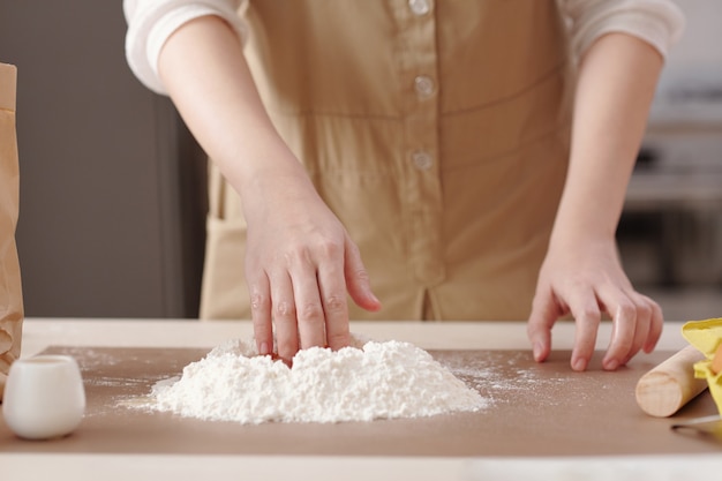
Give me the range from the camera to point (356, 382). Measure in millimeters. About 1582 mm
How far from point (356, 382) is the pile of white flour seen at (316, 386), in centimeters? About 4.2 cm
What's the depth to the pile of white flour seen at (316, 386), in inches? About 61.7 in
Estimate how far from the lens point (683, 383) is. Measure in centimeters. About 154.8 cm
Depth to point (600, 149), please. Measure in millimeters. About 2086 mm
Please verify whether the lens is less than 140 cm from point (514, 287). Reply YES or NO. NO
